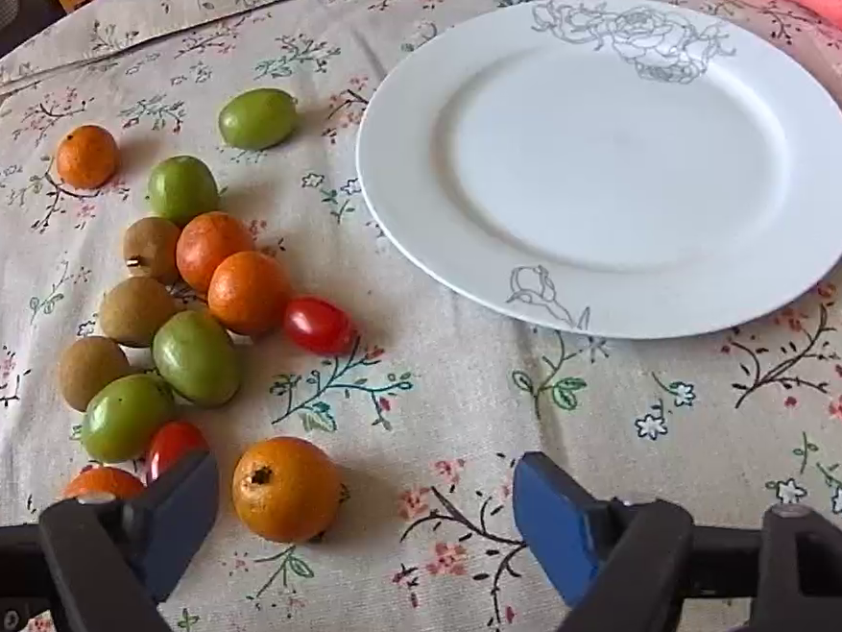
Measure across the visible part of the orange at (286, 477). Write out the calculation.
True size ≈ 3.2 cm
Edge pixels: (286, 437), (286, 543)
Apparent size = 543 - 437 = 106 px
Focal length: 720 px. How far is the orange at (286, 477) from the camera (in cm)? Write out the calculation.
Depth = focal length * true size / apparent size = 720 * 3.2 / 106 = 21.7 cm
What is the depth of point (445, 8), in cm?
38.1
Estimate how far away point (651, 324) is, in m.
0.212
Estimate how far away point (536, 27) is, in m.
0.330
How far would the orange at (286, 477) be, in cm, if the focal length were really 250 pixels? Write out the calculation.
Depth = focal length * true size / apparent size = 250 * 3.2 / 106 = 7.5 cm
